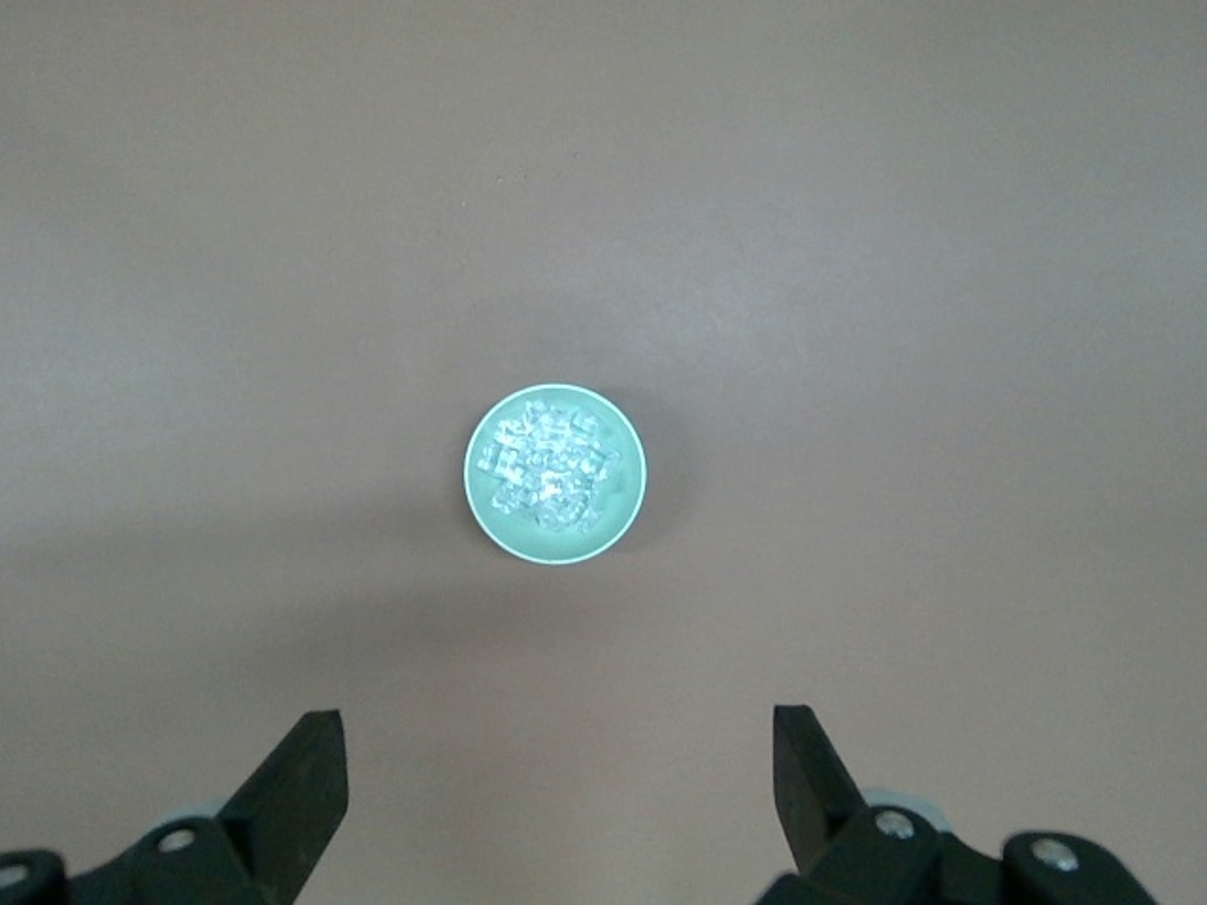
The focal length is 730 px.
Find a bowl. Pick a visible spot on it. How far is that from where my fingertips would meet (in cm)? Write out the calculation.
Where the fingertips would meet: at (559, 721), depth ≈ 16.4 cm
Bowl: at (517, 532), depth ≈ 56.6 cm
Ahead = object depth − fingertip depth = 56.6 − 16.4 = 40.2 cm
Right of the fingertips ≈ -5.9 cm
Down from the fingertips ≈ 0.0 cm
Total distance = √(ahead² + right² + down²) = √(40.2² + (-5.9)² + 0.0²) = 40.6 cm
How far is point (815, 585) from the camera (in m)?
0.608
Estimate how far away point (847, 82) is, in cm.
56.9
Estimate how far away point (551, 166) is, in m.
0.571
